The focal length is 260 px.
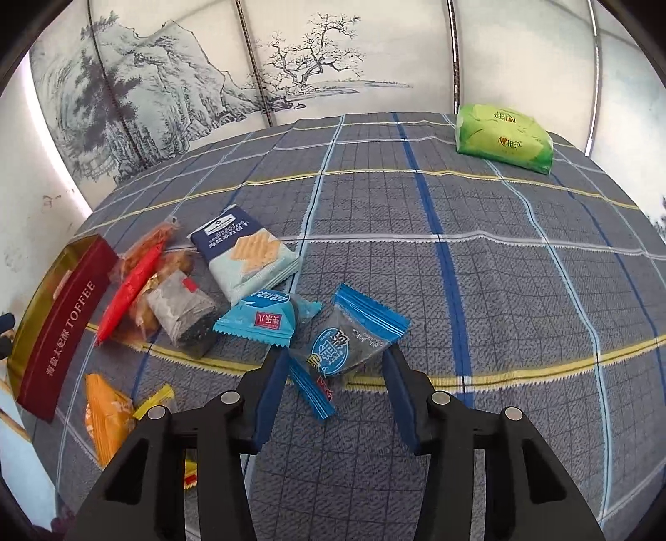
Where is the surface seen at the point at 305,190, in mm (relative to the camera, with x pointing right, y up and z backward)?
(-30, 95, -253)

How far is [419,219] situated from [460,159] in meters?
0.149

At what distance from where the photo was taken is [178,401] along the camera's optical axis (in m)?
0.125

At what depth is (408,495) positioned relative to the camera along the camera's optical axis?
8.1 centimetres

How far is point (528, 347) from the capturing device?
0.370ft

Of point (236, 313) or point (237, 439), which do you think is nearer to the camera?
point (237, 439)

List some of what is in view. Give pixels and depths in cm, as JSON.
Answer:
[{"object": "blue candy", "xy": [348, 341], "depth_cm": 11.5}]

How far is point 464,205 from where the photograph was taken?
0.662 feet

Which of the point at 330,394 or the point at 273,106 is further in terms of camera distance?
the point at 273,106

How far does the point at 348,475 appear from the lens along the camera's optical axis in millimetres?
92

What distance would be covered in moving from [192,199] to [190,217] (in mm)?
59

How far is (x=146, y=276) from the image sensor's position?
170 millimetres

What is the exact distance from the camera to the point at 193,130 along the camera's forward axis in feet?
1.936

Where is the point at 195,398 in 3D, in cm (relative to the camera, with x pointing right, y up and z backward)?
(-8.3, -7.0, -12.6)

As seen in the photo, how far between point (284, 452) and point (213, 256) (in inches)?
5.74

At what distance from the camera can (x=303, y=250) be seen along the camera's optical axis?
0.193 m

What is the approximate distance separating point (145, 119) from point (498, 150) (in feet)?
3.031

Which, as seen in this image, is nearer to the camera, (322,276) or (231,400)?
(231,400)
